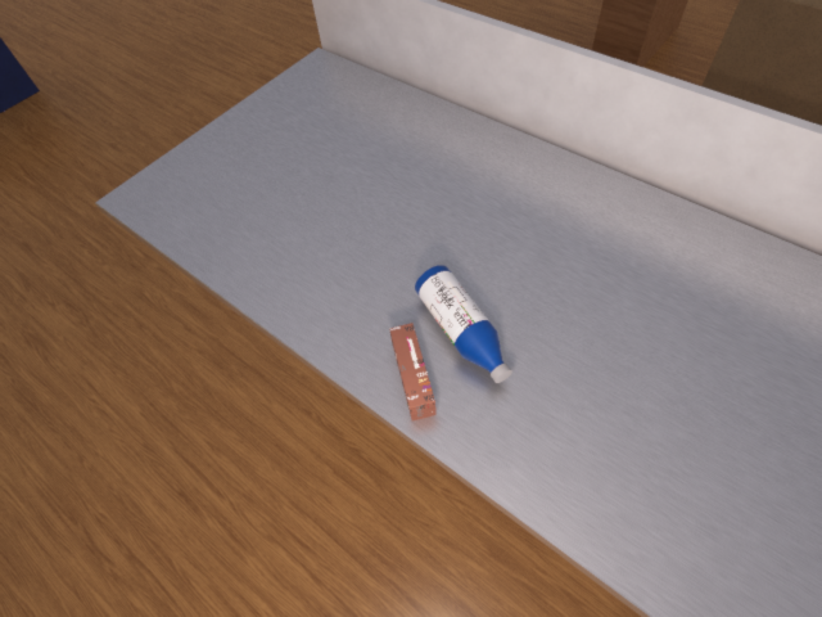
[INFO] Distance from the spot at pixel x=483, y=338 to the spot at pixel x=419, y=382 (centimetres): 12
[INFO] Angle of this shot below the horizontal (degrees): 56
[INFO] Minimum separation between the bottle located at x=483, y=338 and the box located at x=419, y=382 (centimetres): 4
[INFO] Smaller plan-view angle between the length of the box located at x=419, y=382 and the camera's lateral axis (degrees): 76
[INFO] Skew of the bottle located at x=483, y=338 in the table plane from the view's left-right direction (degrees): 61
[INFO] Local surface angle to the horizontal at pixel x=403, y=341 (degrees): 0
